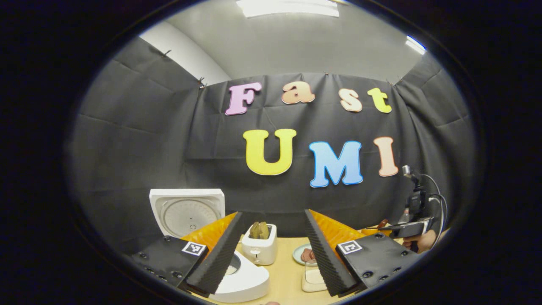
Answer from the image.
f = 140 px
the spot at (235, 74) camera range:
239.7 cm
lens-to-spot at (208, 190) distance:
40.7 cm
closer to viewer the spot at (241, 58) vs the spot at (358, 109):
the spot at (358, 109)
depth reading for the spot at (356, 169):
76.1 cm
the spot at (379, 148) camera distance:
70.5 cm
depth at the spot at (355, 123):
80.3 cm
